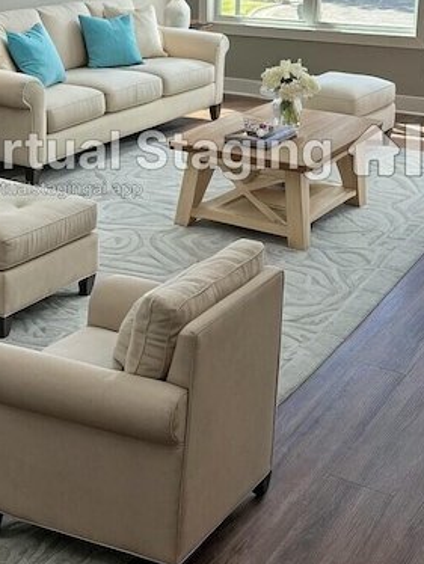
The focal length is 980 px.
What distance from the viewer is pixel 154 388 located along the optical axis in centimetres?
233

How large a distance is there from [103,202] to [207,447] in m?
3.15

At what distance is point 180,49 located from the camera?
7270 mm

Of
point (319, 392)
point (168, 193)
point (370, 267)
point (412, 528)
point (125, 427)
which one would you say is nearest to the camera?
point (125, 427)

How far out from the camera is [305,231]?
4.82 meters

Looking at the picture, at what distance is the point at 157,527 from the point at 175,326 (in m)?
0.49

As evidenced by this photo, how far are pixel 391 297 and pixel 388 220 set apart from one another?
41.5 inches

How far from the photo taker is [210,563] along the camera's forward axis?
2622 mm

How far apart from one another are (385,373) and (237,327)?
1321 mm

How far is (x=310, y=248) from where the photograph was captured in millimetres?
4855

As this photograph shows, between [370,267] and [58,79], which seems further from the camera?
[58,79]

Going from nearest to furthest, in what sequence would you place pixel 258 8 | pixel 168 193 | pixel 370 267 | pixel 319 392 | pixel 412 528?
pixel 412 528 → pixel 319 392 → pixel 370 267 → pixel 168 193 → pixel 258 8

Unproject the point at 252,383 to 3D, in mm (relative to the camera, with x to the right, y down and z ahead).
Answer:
(107, 264, 2648)

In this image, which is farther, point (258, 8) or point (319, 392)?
point (258, 8)

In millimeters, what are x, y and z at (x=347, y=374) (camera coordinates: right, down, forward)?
(491, 329, 3640)

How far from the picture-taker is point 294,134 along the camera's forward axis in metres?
5.11

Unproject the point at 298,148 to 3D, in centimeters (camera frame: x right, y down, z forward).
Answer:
(43, -67, 489)

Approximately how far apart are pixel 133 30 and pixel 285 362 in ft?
12.9

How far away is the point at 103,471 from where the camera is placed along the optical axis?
2449 millimetres

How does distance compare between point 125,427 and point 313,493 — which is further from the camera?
point 313,493

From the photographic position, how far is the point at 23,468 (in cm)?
255

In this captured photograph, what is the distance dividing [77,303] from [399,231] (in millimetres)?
1861

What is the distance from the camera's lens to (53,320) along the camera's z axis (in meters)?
3.96
